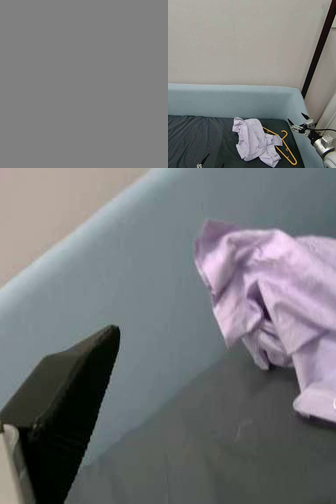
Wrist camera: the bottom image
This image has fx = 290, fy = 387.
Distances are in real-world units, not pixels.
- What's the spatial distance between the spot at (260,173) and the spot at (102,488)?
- 24.6 inches
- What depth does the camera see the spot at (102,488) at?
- 23.1 inches
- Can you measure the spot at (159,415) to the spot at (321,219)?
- 21.7 inches
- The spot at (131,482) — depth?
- 21.1 inches
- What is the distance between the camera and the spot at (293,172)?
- 26.5 inches
